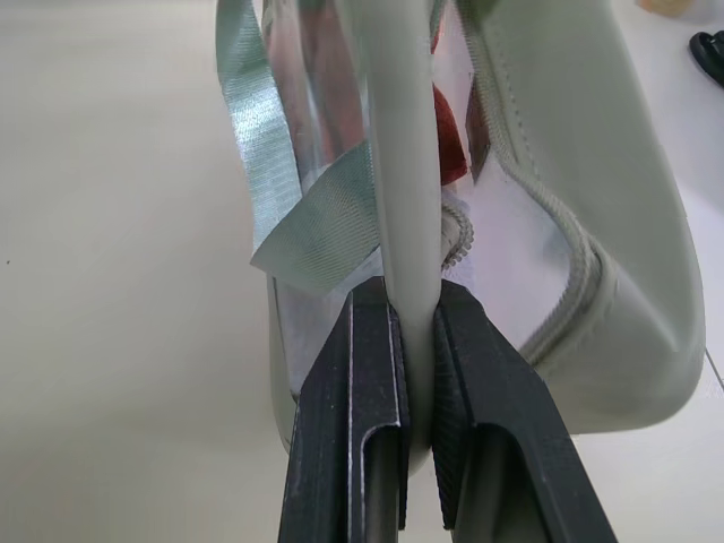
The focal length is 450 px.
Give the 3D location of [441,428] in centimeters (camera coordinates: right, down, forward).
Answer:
(1.3, 2.4, 6.9)

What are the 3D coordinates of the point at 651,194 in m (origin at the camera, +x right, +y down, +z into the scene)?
(0.066, -0.017, 0.099)

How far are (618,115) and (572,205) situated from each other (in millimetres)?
27

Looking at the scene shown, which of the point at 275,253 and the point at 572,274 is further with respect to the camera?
the point at 275,253

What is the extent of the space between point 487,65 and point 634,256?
0.201 feet

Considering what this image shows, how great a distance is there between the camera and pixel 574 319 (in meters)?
0.086

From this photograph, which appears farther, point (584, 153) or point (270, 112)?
point (270, 112)

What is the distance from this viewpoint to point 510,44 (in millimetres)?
116

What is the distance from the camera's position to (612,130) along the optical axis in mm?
105

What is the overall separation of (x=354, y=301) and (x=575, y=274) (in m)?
0.045

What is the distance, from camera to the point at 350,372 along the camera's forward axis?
0.063 metres

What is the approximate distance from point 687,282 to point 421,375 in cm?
6.5

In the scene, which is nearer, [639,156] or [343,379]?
[343,379]

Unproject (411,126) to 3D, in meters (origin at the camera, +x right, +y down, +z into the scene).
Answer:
(0.009, -0.023, 0.070)

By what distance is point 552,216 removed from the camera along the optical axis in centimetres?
9.8

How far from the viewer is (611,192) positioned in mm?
101

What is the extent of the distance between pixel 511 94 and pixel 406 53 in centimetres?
5.6

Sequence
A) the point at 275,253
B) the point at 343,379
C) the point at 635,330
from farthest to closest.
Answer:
the point at 275,253, the point at 635,330, the point at 343,379

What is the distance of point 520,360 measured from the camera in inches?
2.54

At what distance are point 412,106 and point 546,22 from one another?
0.240ft

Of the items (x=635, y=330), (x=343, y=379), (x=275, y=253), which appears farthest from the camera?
(x=275, y=253)

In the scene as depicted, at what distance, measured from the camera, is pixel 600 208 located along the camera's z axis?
0.100 metres

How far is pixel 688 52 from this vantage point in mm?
438
